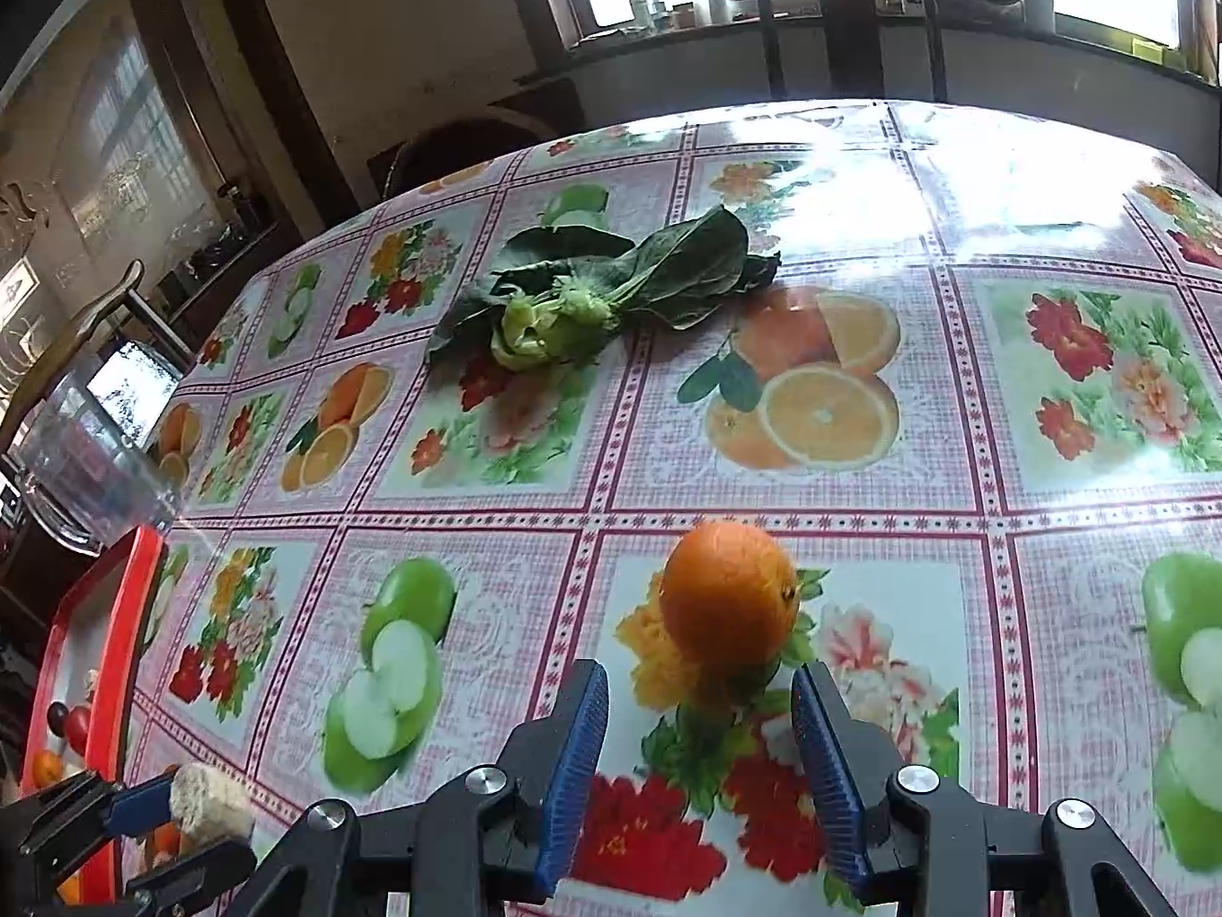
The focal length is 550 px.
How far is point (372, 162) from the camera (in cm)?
128.9
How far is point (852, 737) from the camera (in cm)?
9.1
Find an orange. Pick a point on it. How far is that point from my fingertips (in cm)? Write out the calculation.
Where the fingertips would meet: at (698, 685), depth ≈ 12.9 cm
Orange: at (726, 585), depth ≈ 11.9 cm
Ahead = object depth - fingertip depth = 11.9 - 12.9 = -1.0 cm
Right of the fingertips ≈ 0.6 cm
Down from the fingertips ≈ -2.5 cm
Straight-line distance = √(ahead² + right² + down²) = √((-1.0)² + 0.6² + (-2.5)²) = 2.8 cm
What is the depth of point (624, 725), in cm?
13.7
